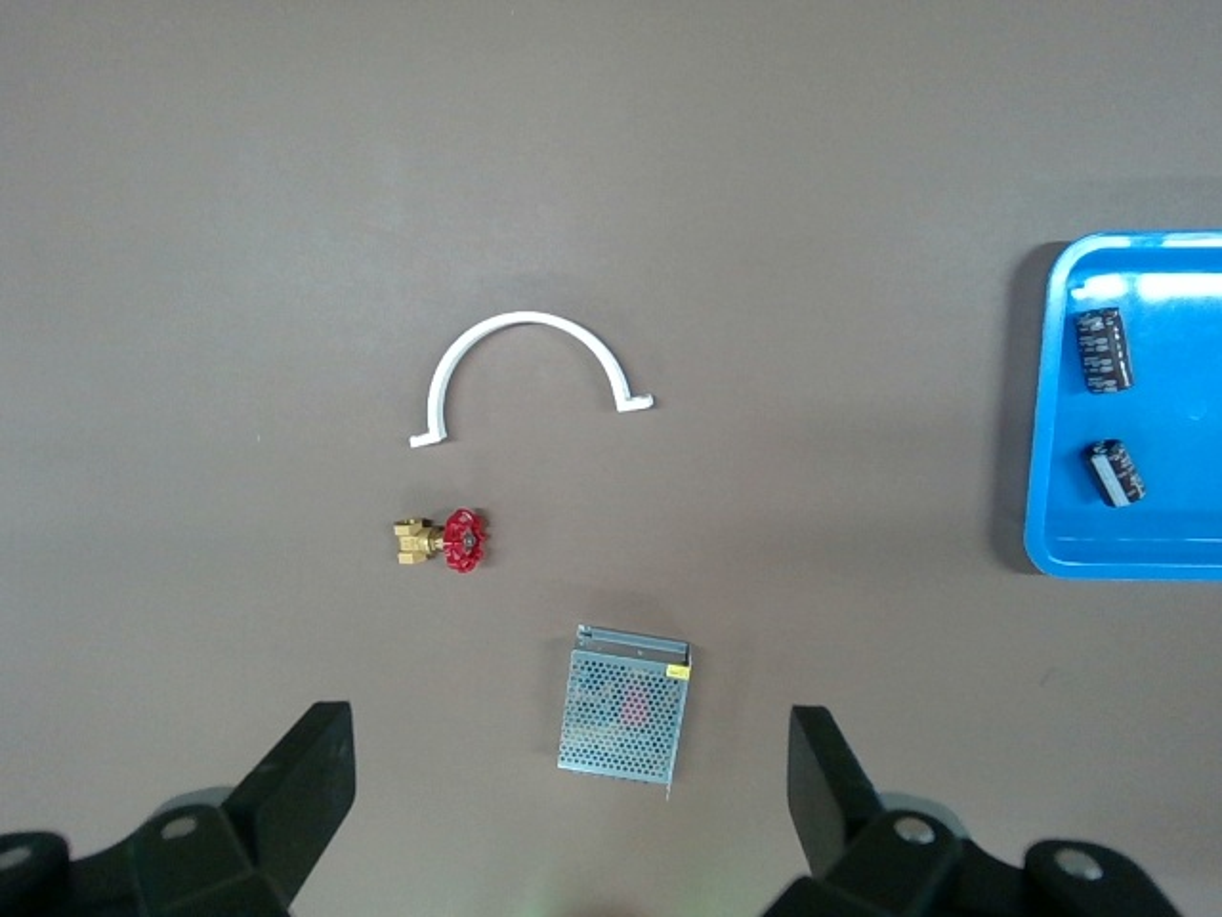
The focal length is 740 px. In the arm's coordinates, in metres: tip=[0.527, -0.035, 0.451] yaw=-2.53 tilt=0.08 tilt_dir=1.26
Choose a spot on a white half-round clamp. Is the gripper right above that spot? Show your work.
White half-round clamp: pixel (625, 402)
Where the gripper would land: (638, 467)
Gap right in the picture ≈ -0.009 m
Gap up in the picture ≈ 0.055 m
Picture right, in the arm's axes = (cos(yaw), sin(yaw)) = (cos(-2.53), sin(-2.53)) = (-0.819, -0.574)
Picture up, in the arm's axes = (-sin(yaw), cos(yaw)) = (0.574, -0.819)
Move = gap right · picture right + gap up · picture up = -0.009 · (-0.819, -0.574) + 0.055 · (0.574, -0.819) = (0.039, -0.040) m
New position = tip + move = (0.527, -0.035) + (0.039, -0.040) = (0.566, -0.075) m
Length of the move = √(0.039² + (-0.040)²) = 0.056 m
Lined up (within 0.02 m)? 0.056 ≥ 0.02, so no
